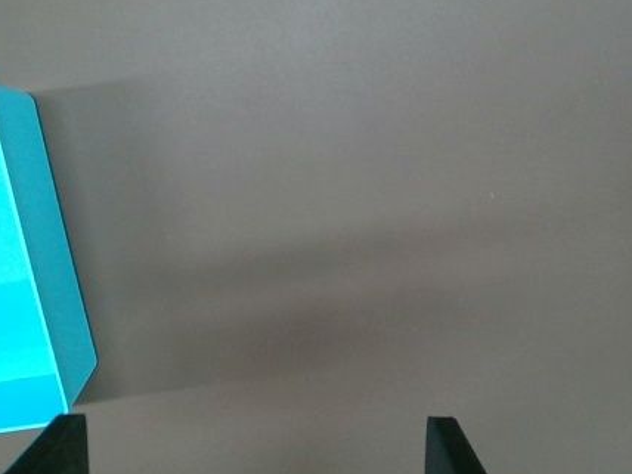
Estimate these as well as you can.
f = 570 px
> How much farther from the camera is point (612, 423) than point (510, 34)? [m]
~0.106 metres
> Calculate the distance from point (194, 65) to point (399, 420). [m]
~0.435 metres
> Say whether point (399, 420) is located less than 1 metre from the camera that shot this. Return a boolean.
True
